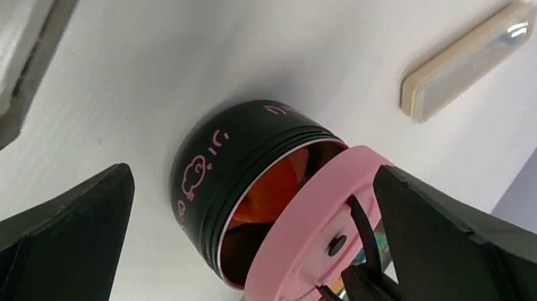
Input: Tell me whether the jaws would still fall short of the small round dark-walled lunch tin seen at (x=221, y=177) once pushed 30 millimetres along their axis.
Output: yep
Input: Determine whether the gripper is lined up with the small round dark-walled lunch tin seen at (x=221, y=177) to a tolerance of 50 millimetres.
Output: nope
